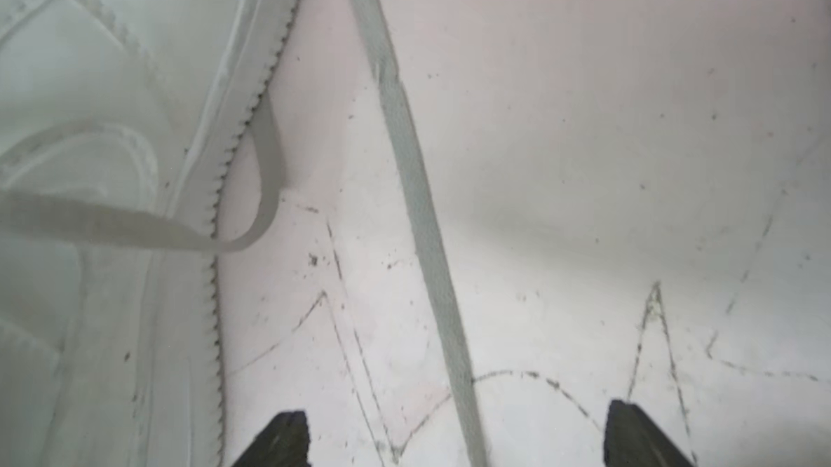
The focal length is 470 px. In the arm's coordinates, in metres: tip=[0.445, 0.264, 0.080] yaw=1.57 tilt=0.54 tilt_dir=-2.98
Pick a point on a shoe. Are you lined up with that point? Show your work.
Shoe: at (31, 59)
Spot straight below the gripper: (472, 345)
Error right in the picture ≈ -0.081 m
Error up in the picture ≈ 0.068 m
Picture right, in the arm's axes = (cos(yaw), sin(yaw)) = (cos(1.57), sin(1.57)) = (0.001, 1.000)
Picture up, in the arm's axes = (-sin(yaw), cos(yaw)) = (-1.000, 0.001)
Move = error right * picture right + error up * picture up = -0.081 * (0.001, 1.000) + 0.068 * (-1.000, 0.001) = (-0.068, -0.081) m
Target = tip + move = (0.445, 0.264) + (-0.068, -0.081) = (0.377, 0.183) m
Length of the move = sqrt((-0.068)^2 + (-0.081)^2) = 0.106 m
Lined up (within 0.02 m)? 0.106 >= 0.02, so no
